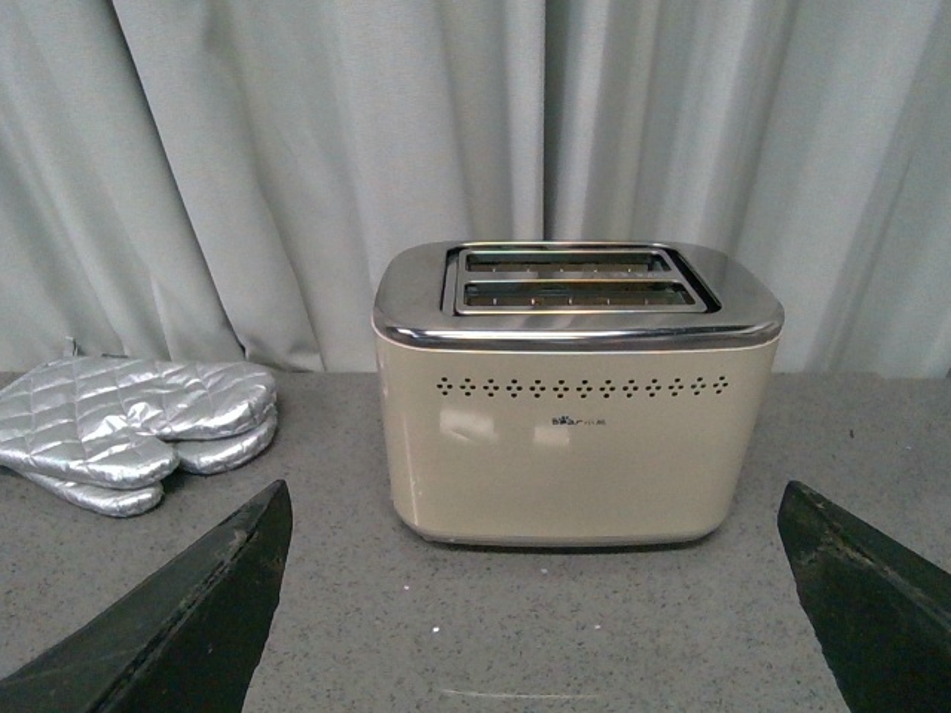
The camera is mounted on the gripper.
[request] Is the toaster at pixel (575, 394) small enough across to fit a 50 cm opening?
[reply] yes
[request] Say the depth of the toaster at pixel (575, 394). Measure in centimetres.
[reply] 33.7 cm
